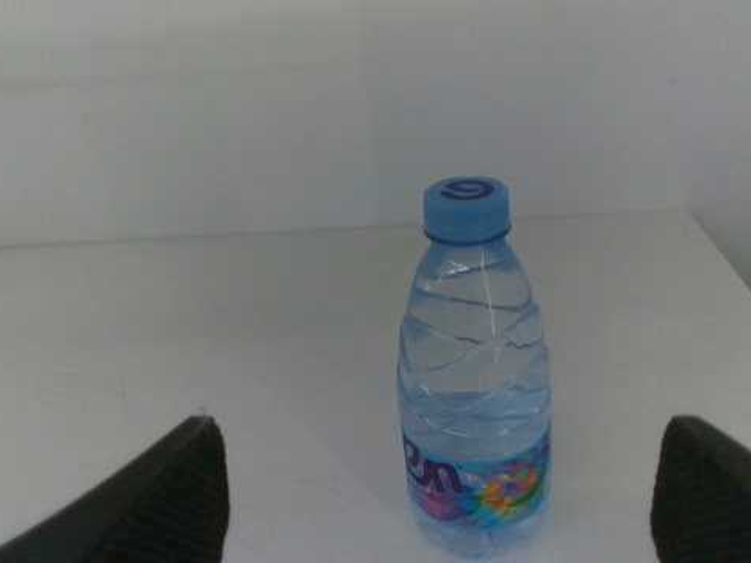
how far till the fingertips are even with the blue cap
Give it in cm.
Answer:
13.7 cm
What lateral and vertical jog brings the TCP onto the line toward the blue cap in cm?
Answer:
1.5 cm to the right, 0.6 cm up
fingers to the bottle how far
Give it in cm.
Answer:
14.8 cm
